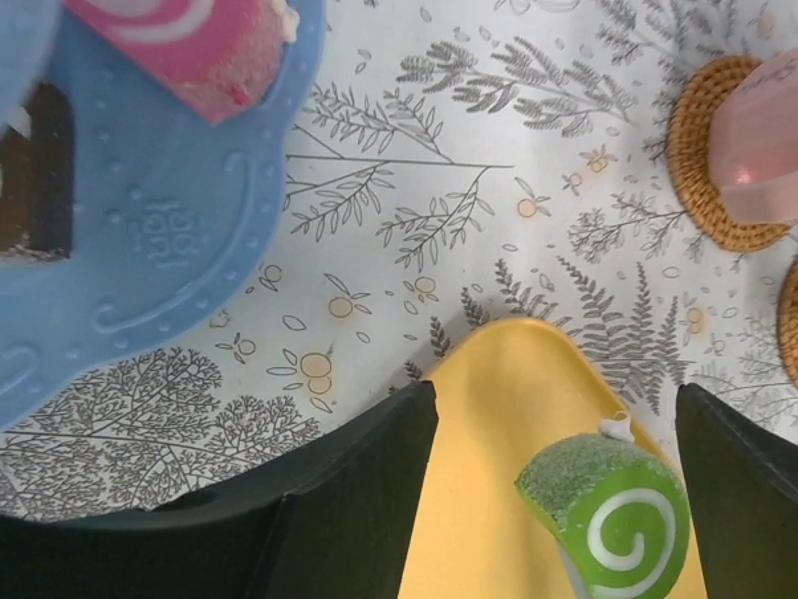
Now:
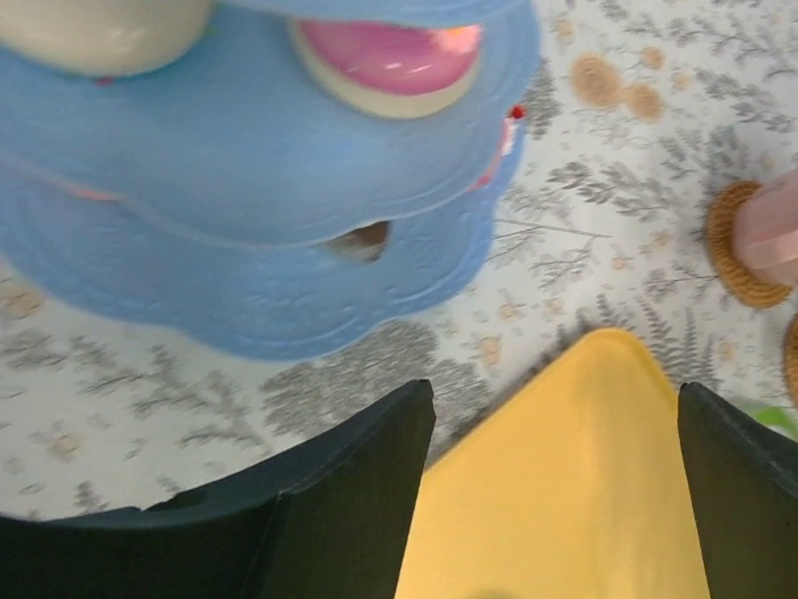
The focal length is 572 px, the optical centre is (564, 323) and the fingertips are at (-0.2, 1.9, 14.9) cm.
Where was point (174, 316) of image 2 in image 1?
out of view
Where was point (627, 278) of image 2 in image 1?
[543, 231]
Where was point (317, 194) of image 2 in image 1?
out of view
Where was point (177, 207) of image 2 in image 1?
out of view
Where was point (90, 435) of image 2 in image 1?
out of view
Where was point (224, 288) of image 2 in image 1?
out of view
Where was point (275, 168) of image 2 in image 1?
out of view
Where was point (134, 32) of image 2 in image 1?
out of view
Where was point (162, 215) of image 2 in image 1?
out of view
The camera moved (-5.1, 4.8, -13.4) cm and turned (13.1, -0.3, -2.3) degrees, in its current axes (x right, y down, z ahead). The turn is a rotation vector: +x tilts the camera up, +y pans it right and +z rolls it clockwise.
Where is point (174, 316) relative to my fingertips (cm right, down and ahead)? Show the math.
Same point in image 1: out of view, so can't triangulate
Estimated depth ≈ 26.1 cm
Right of the camera ≈ -18.1 cm
Down from the camera ≈ -0.3 cm
From the fingertips = (right, down, depth) - fingertips = (-18.1, -0.3, 26.1) - (-0.2, 1.9, 14.9) = (-17.9, -2.2, 11.2) cm
Would closing now pinch that exact spot? no
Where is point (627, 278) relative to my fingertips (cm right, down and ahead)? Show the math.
Same point in image 1: (543, 231)
Lens distortion: small
Corrected for the turn = (543, 231) rotated by (-13.1, 0.3, 2.3) degrees = (547, 362)
Disparity in y = 362 - 278 = 84 px
Pixels from centre = 362 - 323 = 39 px
Depth = (focal length * move down - pixels from centre * move ahead) / disparity = (572 * 4.8 - 39 * (-13.4)) / 84 = (2745.6 - (-522.6)) / 84 = 3268.2 / 84 = 38.9 cm
Right of the camera = (x - centre x) * depth / focal length = (627 - 564) * 38.9 / 572 = 4.3 cm
Down from the camera = (y - centre y) * depth / focal length = (278 - 323) * 38.9 / 572 = -3.1 cm
From the fingertips = (right, down, depth) - fingertips = (4.3, -3.1, 38.9) - (-0.2, 1.9, 14.9) = (4.5, -5.0, 24.0) cm
Would closing now pinch that exact spot? no
